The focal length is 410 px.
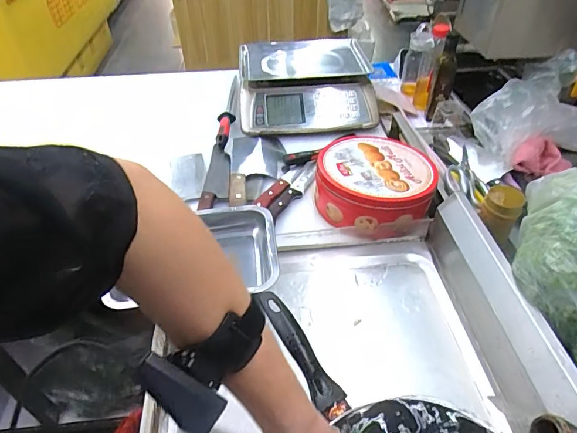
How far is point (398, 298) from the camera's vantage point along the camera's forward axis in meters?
0.683

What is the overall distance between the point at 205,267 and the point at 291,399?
0.123 metres

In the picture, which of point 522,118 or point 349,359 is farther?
point 522,118

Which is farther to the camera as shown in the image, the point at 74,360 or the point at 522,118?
the point at 74,360

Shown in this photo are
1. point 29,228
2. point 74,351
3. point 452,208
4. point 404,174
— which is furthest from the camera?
point 74,351

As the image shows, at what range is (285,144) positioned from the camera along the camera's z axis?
1.066 meters

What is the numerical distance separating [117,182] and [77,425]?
124.0 cm

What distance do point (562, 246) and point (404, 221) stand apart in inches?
10.65

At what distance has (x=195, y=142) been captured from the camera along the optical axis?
1735 mm

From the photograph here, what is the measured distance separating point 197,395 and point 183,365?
0.024m

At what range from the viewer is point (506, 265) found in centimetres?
57.7

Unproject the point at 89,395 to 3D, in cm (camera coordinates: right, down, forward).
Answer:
(-53.1, 47.8, 110.5)

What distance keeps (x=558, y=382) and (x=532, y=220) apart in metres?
0.202

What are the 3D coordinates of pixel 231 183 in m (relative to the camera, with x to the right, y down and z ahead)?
(-0.116, -0.066, 0.841)

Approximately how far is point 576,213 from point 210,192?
2.005ft

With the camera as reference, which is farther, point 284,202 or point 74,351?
point 74,351

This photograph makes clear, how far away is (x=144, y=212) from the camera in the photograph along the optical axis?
281 mm

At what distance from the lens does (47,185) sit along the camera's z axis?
0.230m

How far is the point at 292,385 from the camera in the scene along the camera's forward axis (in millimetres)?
319

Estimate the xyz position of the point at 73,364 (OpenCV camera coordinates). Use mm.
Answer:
(-567, 389, 1090)

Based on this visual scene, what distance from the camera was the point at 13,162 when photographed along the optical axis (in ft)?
0.746

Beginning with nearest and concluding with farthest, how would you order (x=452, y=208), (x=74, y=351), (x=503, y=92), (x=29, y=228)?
1. (x=29, y=228)
2. (x=452, y=208)
3. (x=503, y=92)
4. (x=74, y=351)

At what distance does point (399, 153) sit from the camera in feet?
2.733
